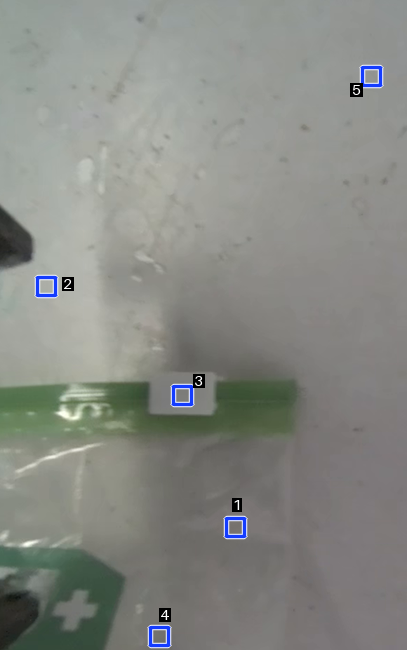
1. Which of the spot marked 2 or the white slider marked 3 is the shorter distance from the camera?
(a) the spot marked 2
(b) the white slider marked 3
(b) the white slider marked 3
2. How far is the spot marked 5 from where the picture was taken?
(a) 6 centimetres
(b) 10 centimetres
(b) 10 centimetres
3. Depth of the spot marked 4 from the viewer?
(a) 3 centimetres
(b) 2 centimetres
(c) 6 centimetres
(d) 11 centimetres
(d) 11 centimetres
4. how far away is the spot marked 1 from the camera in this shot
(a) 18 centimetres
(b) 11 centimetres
(b) 11 centimetres
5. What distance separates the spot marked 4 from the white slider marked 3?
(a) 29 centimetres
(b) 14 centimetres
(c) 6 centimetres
(c) 6 centimetres
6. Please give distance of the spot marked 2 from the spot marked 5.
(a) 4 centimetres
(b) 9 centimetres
(b) 9 centimetres
